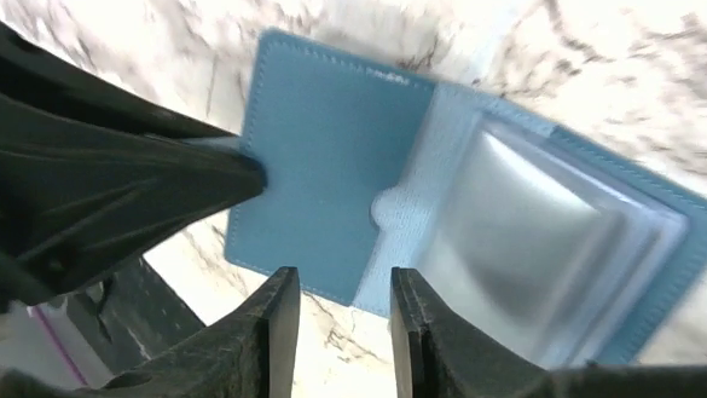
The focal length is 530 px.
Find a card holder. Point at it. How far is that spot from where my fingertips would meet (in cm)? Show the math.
Where the fingertips would meet: pixel (345, 277), depth ≈ 14.9 cm
Card holder: pixel (428, 179), depth ≈ 17.8 cm
Forward = object depth - fingertip depth = 17.8 - 14.9 = 2.9 cm
Right of the fingertips ≈ 2.7 cm
Down from the fingertips ≈ -3.0 cm
Total distance = √(forward² + right² + down²) = √(2.9² + 2.7² + (-3.0)²) = 5.0 cm
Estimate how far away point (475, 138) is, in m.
0.168
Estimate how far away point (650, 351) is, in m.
0.166
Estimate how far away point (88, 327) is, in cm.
40.7
